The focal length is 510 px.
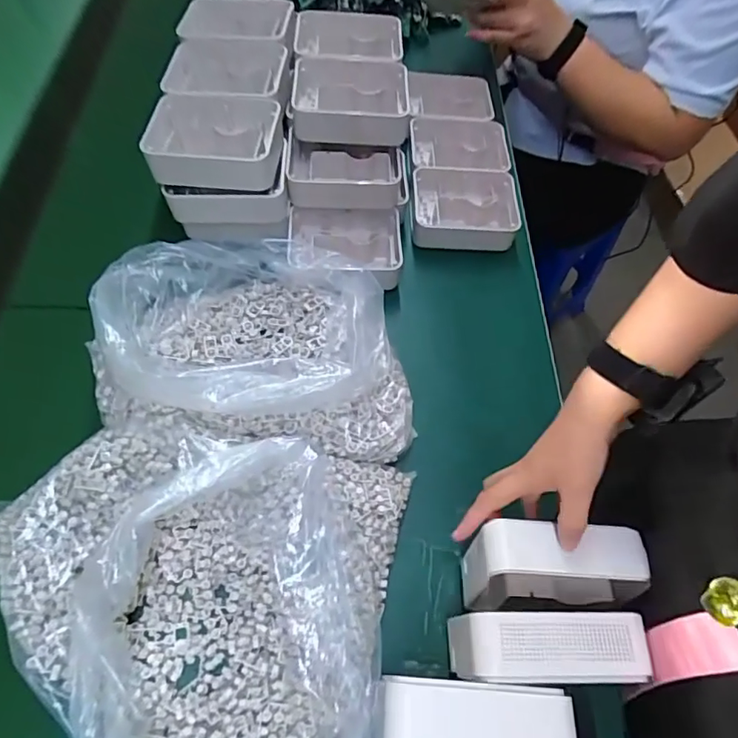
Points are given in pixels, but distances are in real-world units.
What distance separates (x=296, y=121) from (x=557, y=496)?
1.480 ft

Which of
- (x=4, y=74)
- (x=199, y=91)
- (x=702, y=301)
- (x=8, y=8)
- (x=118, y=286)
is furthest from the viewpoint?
(x=4, y=74)

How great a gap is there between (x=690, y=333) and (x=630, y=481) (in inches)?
5.02

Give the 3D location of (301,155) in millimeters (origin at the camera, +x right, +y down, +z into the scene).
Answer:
(-80, -253, 610)

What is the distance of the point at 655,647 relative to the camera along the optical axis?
0.35 meters

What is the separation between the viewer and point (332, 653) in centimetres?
36.9

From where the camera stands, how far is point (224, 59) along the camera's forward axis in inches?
22.19

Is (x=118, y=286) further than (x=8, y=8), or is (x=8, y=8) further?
(x=8, y=8)

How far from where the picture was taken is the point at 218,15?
23.39 inches

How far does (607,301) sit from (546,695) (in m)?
1.17

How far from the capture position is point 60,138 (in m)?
1.41

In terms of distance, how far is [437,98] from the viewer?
0.72 meters

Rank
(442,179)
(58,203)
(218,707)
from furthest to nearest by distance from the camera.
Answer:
(58,203) → (442,179) → (218,707)

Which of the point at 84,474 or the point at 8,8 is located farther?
the point at 8,8

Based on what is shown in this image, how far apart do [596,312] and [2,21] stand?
151.6 centimetres

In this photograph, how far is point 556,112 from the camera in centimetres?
83.7

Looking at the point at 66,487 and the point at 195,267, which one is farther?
the point at 195,267

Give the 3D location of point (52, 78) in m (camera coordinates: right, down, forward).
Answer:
(-0.775, -0.712, 1.260)

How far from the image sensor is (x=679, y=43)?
2.126 ft

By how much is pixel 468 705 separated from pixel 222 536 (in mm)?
221

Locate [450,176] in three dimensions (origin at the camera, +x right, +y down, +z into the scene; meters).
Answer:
(0.102, -0.239, 0.639)

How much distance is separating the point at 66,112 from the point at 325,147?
116.4 centimetres

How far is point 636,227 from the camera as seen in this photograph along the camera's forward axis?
3.813 feet
